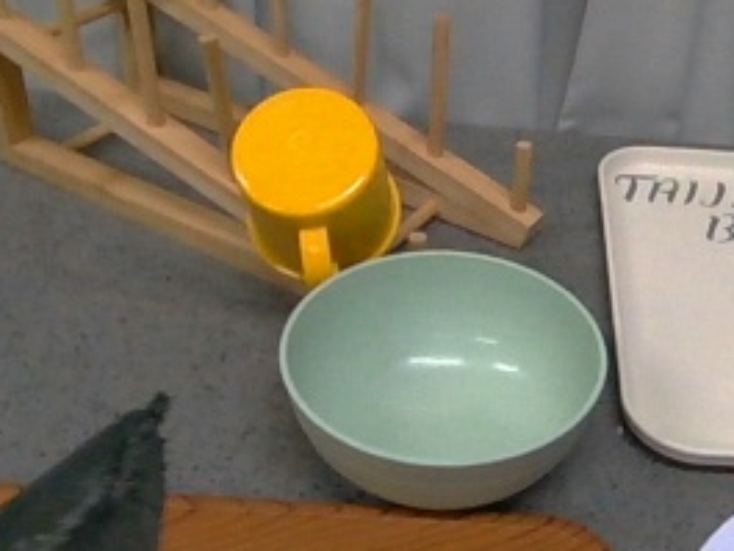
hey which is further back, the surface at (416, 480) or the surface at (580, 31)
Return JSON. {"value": "surface at (580, 31)"}
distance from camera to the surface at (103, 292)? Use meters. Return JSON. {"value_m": 0.601}
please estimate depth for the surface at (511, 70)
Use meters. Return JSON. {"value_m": 0.721}
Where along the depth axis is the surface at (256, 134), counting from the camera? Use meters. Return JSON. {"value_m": 0.521}
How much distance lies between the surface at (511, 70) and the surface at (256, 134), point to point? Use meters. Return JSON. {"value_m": 0.257}
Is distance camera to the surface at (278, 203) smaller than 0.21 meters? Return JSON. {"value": false}
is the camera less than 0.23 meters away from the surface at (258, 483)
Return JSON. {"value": false}
